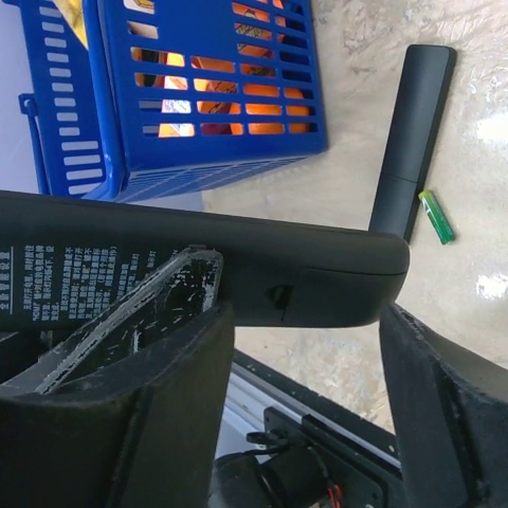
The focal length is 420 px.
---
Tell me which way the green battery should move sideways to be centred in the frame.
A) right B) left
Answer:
B)
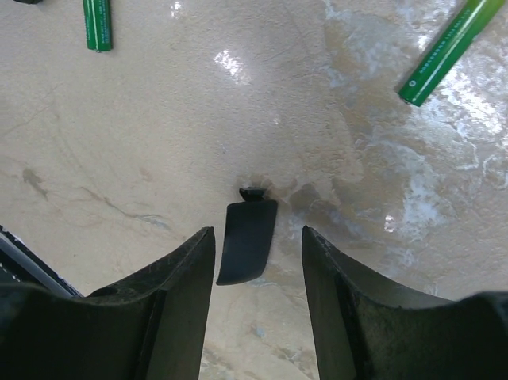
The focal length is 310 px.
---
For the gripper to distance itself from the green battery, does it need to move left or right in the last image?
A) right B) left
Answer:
B)
